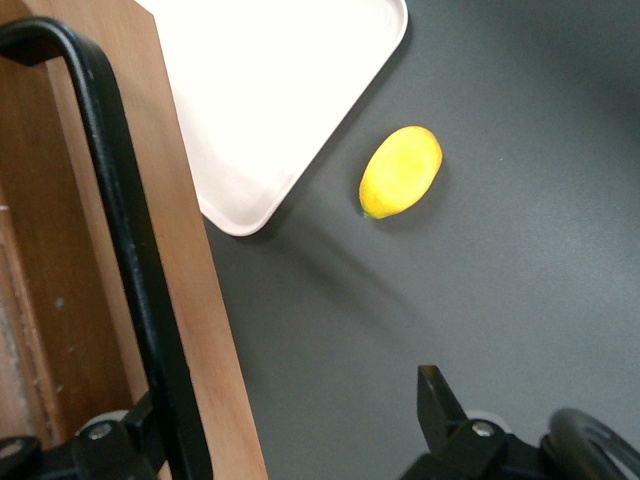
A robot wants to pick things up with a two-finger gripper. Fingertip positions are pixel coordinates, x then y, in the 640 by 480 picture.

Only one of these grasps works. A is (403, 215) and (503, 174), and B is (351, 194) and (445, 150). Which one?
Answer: B

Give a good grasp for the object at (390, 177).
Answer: [[364, 152], [434, 198]]

